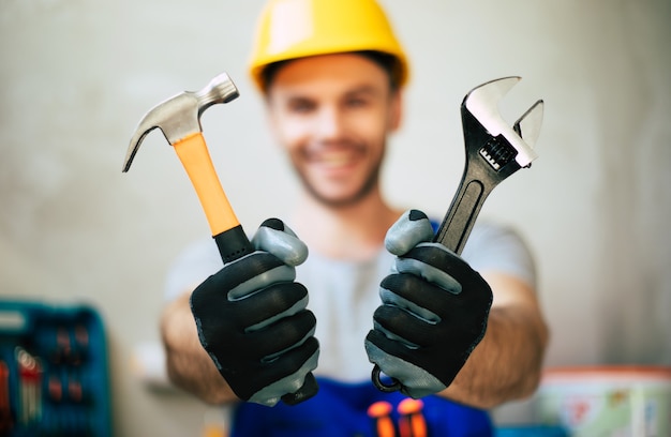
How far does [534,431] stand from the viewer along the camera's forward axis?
3.75 feet

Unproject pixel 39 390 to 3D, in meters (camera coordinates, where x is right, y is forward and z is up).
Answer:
(-0.64, 1.24, -0.37)

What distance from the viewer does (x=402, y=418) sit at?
1053 mm

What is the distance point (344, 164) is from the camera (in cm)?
112

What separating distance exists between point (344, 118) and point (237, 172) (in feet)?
0.93

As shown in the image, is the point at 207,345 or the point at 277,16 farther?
the point at 277,16

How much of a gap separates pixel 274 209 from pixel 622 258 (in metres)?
0.77

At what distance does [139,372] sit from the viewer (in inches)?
50.0

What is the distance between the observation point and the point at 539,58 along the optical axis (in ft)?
4.03

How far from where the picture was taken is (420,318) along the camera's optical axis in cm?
57

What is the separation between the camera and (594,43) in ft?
4.08

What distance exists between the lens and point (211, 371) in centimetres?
91

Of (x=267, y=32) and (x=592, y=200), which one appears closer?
(x=267, y=32)

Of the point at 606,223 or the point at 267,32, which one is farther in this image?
the point at 606,223

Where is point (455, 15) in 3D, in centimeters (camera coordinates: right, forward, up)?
(25, 122, 43)

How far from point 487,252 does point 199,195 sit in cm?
65

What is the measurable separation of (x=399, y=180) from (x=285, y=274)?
2.30 feet

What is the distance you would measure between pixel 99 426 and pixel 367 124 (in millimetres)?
851

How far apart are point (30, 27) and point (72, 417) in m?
0.85

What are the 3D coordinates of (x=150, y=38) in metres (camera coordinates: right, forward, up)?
(-0.40, 1.26, 0.39)

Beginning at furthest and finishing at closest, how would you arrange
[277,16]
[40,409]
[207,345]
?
[40,409]
[277,16]
[207,345]

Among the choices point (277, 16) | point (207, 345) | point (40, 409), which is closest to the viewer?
point (207, 345)

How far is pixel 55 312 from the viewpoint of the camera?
1.26 metres
